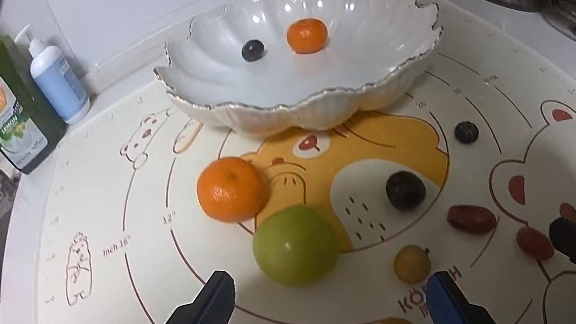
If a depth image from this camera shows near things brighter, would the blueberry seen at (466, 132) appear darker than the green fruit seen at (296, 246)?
yes

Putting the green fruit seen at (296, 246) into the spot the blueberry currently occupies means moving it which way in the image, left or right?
right

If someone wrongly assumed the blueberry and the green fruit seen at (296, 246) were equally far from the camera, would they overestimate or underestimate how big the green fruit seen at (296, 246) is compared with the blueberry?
overestimate

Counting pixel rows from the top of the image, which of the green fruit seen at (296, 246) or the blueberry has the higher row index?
the green fruit

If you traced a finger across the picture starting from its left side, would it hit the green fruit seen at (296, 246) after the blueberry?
no

